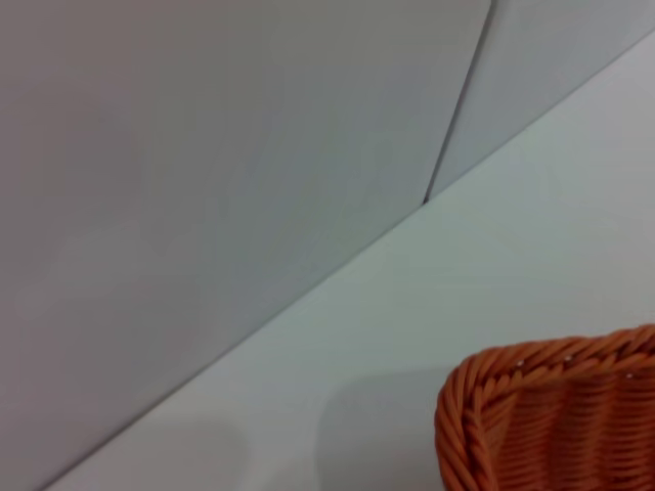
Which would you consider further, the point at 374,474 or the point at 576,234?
the point at 576,234

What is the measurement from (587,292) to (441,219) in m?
0.107

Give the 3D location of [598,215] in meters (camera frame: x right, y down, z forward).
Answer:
(0.202, -0.024, 0.457)

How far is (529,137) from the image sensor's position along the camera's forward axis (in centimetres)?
50.1

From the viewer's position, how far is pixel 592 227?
450 mm

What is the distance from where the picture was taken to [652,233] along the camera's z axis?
45.1cm

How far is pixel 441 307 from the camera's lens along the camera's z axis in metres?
0.399

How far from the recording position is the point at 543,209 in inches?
17.97

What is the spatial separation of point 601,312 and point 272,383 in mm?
216

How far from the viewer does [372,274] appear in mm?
411

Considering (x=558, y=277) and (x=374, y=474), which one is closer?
(x=374, y=474)

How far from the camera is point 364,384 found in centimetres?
36.5

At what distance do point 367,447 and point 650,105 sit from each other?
1.309 feet

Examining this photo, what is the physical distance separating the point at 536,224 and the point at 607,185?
7.6cm

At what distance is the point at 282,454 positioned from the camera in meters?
0.337

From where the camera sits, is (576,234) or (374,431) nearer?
(374,431)

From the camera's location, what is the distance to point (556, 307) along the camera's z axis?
1.331 ft

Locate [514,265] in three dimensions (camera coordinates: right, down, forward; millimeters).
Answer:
(131, 12, 424)

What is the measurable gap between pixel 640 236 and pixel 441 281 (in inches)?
6.08

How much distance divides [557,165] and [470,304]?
15.7cm

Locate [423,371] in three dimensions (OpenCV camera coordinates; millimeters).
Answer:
(61, 74, 372)
